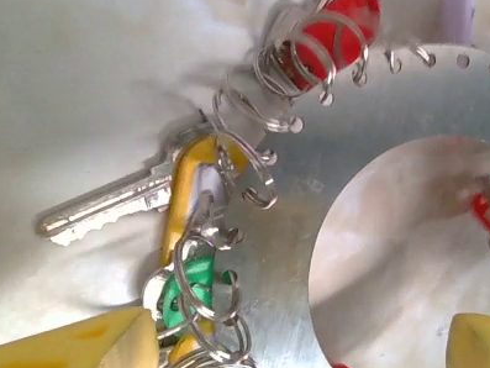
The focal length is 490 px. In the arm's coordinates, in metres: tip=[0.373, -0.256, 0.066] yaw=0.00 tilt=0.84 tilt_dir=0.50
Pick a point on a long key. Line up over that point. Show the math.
Long key: at (143, 190)
Where the gripper would land: (185, 279)
Error right in the picture: about -0.007 m
Error up in the picture: about 0.023 m
Picture right, in the arm's axes = (cos(yaw), sin(yaw)) = (cos(0.00), sin(0.00)) = (1.000, 0.000)
Picture up, in the arm's axes = (-sin(yaw), cos(yaw)) = (0.000, 1.000)
Move = error right * picture right + error up * picture up = -0.007 * (1.000, 0.000) + 0.023 * (0.000, 1.000) = (-0.007, 0.023) m
Goal = tip + move = (0.373, -0.256) + (-0.007, 0.023) = (0.366, -0.233) m
Length of the move = sqrt((-0.007)^2 + 0.023^2) = 0.024 m
Lined up before moving (within 0.02 m)? 0.024 >= 0.02, so no
